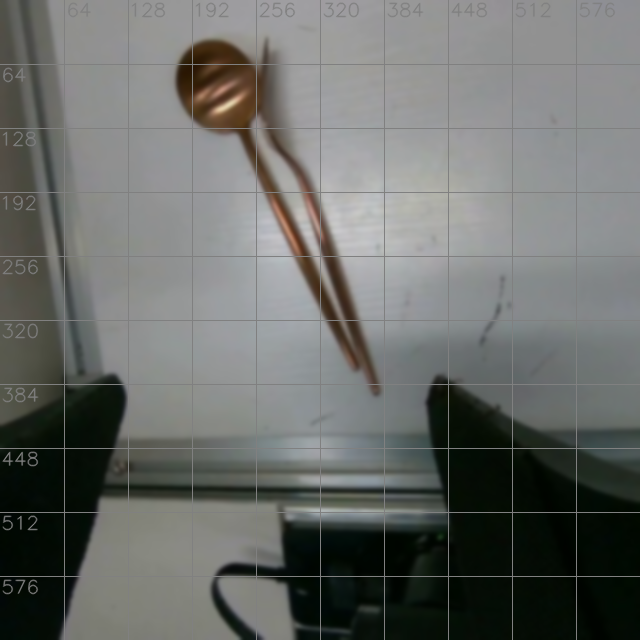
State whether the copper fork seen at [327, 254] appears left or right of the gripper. Right
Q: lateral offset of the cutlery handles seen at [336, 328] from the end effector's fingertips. Right: 3.1 cm
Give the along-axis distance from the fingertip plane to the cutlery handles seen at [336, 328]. 11.8 cm
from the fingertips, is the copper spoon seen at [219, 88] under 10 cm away No
